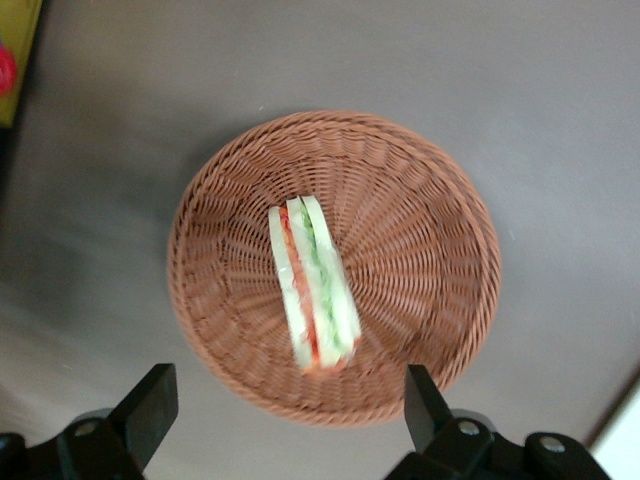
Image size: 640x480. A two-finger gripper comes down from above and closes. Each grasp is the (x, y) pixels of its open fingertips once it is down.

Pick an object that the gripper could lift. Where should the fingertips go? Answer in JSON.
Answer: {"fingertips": [[282, 330], [362, 300]]}

